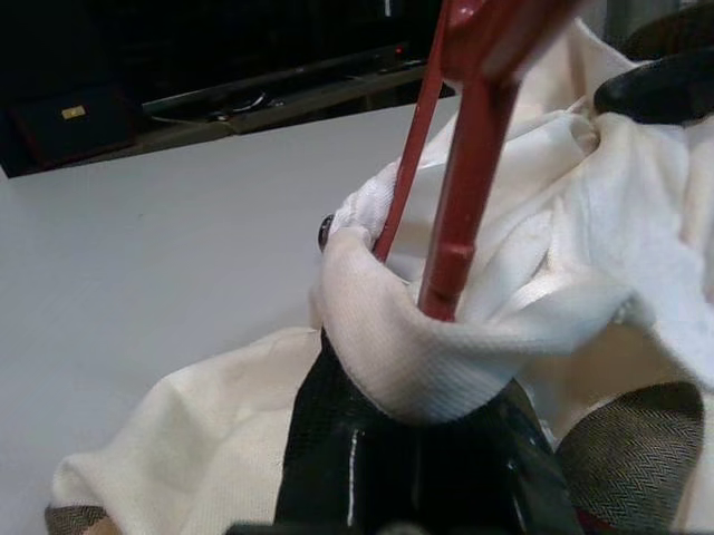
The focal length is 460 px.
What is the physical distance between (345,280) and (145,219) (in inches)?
17.25

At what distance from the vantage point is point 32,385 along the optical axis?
0.806ft

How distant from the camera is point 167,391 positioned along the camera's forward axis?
156 mm

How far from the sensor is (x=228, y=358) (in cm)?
17.9

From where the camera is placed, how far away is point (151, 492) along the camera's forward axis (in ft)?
0.41

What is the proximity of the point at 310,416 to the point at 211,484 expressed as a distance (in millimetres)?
80

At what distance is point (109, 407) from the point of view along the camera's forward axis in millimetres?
222

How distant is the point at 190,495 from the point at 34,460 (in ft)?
0.40

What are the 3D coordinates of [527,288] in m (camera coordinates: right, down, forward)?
(0.028, 0.002, 0.075)

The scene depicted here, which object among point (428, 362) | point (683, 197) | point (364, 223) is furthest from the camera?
point (683, 197)

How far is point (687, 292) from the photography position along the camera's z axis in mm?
108

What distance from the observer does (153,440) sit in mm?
137

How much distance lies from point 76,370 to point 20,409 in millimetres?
30

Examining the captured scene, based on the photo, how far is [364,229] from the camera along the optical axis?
86 mm

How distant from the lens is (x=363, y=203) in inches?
3.52

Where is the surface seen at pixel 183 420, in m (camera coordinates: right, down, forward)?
(-0.057, 0.048, 0.147)

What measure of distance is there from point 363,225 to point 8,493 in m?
0.20

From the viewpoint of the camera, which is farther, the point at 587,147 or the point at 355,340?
the point at 587,147

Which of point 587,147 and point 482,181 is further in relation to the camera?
point 587,147

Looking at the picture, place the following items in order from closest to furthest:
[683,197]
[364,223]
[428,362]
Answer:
[428,362], [364,223], [683,197]

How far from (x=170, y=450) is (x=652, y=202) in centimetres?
16.0

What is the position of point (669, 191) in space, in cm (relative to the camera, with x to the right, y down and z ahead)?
(9.3, -2.5, 13.4)

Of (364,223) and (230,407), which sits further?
(230,407)
